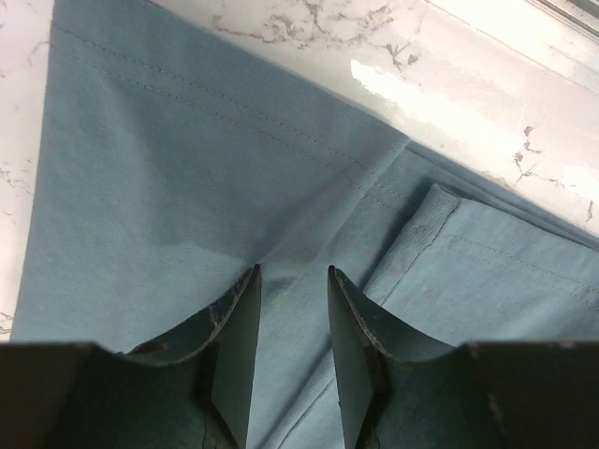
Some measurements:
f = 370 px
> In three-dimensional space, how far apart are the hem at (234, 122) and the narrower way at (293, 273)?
6.9cm.
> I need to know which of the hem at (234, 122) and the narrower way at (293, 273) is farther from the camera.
The narrower way.
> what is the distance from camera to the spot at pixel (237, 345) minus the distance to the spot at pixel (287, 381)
-10.1cm.
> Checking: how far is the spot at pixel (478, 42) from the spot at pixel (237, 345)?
12.1cm.
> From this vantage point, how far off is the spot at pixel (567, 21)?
11.7cm.
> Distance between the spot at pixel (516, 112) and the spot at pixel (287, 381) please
16.2cm.
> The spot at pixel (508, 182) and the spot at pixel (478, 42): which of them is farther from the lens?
The spot at pixel (508, 182).
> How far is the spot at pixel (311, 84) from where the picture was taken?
12.6cm.
